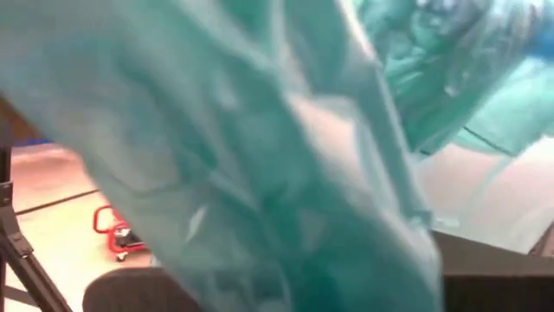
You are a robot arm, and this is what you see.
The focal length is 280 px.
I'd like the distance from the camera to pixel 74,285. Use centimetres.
165.6 centimetres
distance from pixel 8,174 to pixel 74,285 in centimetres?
168.0 centimetres
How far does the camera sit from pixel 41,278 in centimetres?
41.0 centimetres
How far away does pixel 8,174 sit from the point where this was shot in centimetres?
39.8 centimetres
